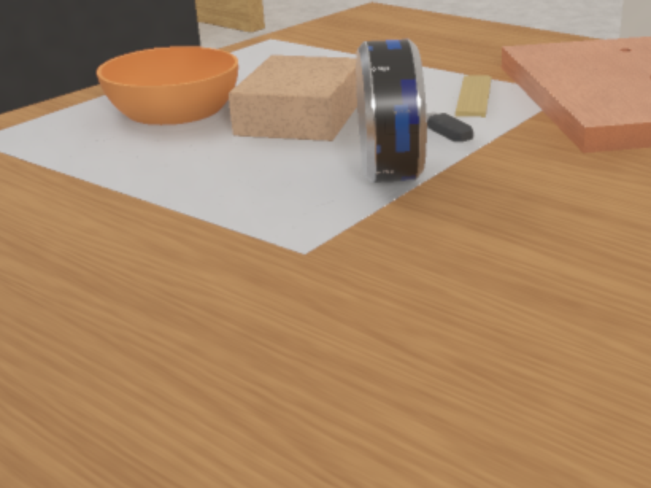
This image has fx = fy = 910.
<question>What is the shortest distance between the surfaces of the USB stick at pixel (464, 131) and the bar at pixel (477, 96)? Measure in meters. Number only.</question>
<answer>0.02</answer>
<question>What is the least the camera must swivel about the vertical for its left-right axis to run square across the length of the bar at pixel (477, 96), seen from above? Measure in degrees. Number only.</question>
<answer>13</answer>
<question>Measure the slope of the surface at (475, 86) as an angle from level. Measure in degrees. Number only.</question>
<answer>0</answer>
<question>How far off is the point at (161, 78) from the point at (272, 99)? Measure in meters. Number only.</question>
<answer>0.15</answer>
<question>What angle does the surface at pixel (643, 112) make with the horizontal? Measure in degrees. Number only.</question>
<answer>0</answer>
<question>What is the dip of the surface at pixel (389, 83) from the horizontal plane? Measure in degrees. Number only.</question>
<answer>49</answer>
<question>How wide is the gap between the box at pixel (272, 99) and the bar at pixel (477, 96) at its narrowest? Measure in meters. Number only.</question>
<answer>0.07</answer>
